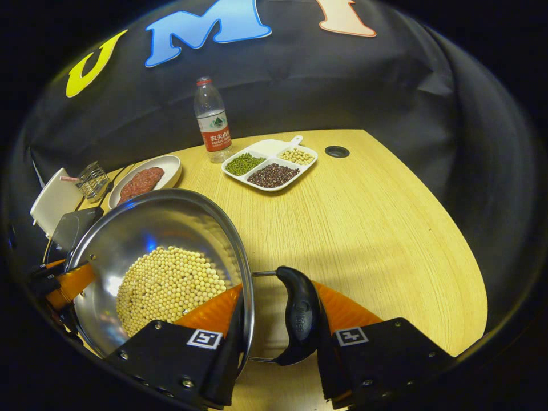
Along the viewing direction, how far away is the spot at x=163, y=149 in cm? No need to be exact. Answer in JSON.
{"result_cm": 48}
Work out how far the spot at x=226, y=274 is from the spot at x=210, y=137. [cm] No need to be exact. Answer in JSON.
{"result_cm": 31}
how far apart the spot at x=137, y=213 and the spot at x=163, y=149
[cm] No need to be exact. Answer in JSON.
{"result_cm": 40}
